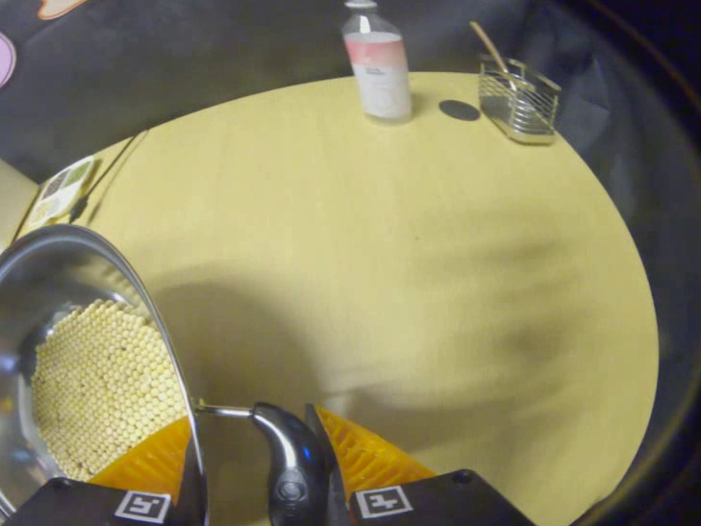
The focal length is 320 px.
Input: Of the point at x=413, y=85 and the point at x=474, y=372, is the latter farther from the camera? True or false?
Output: false
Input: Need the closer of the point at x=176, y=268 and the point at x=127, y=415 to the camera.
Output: That would be the point at x=127, y=415.
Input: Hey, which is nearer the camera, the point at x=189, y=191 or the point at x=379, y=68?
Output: The point at x=379, y=68, I think.
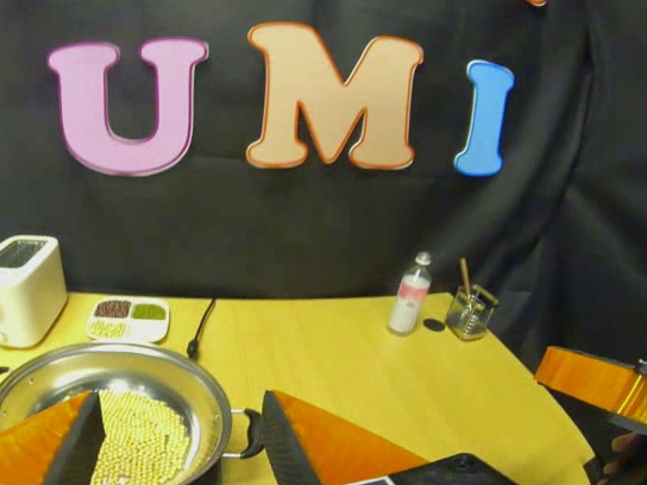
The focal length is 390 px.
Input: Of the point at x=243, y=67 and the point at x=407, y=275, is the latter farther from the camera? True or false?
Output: true
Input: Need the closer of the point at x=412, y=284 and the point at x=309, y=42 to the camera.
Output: That would be the point at x=309, y=42.
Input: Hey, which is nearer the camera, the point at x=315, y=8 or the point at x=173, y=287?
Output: The point at x=315, y=8, I think.
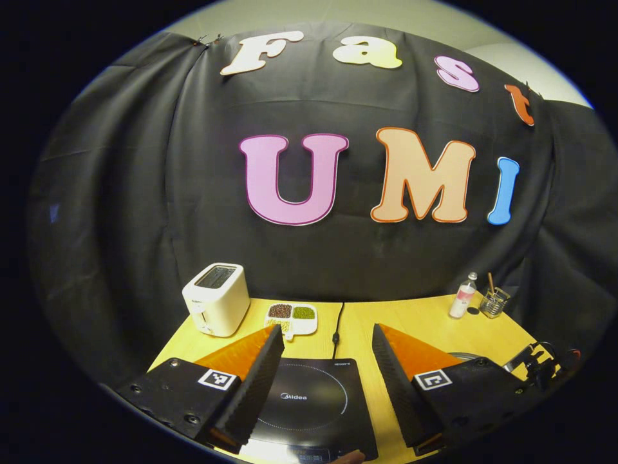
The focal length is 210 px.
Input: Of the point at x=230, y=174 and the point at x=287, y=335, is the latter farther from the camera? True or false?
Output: false
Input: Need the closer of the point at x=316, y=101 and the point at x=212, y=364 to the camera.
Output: That would be the point at x=212, y=364.
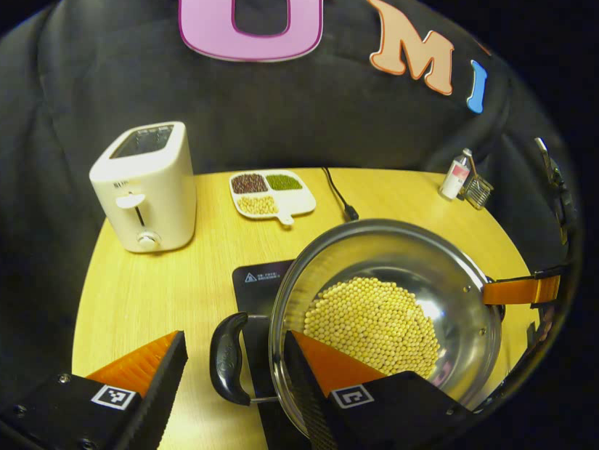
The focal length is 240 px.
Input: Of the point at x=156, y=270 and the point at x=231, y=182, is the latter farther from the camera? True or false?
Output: true
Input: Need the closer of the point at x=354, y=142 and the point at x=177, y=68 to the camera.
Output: That would be the point at x=177, y=68.
